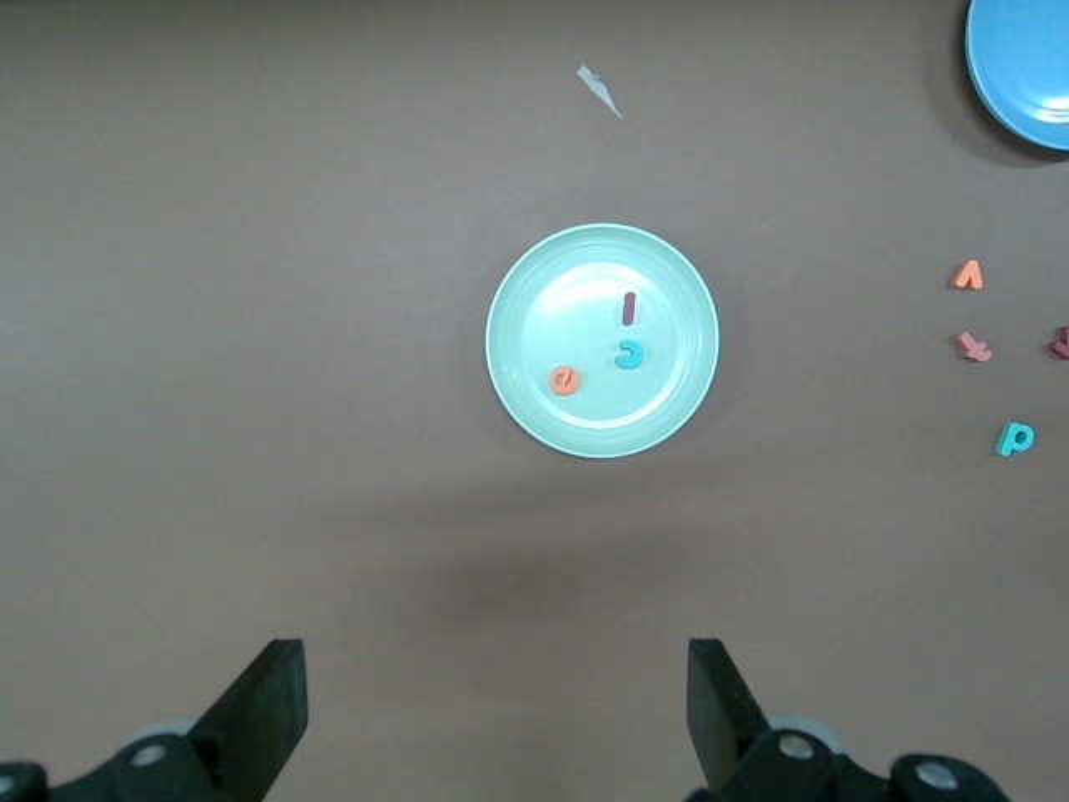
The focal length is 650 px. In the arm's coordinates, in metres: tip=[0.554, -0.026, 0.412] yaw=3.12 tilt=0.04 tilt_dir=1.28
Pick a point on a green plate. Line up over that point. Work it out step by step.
Green plate: at (531, 403)
Going straight down, the gripper lands at: (533, 420)
Error right in the picture ≈ -0.001 m
Error up in the picture ≈ 0.014 m
Picture right, in the arm's axes = (cos(yaw), sin(yaw)) = (cos(3.12), sin(3.12)) = (-1.000, 0.022)
Picture up, in the arm's axes = (-sin(yaw), cos(yaw)) = (-0.022, -1.000)
Move = error right × picture right + error up × picture up = -0.001 × (-1.000, 0.022) + 0.014 × (-0.022, -1.000) = (0.001, -0.014) m
Target = tip + move = (0.554, -0.026) + (0.001, -0.014) = (0.555, -0.040) m
Distance to move = √(0.001² + (-0.014)²) = 0.014 m
Lined up before moving (within 0.02 m)? 0.014 < 0.02, so yes
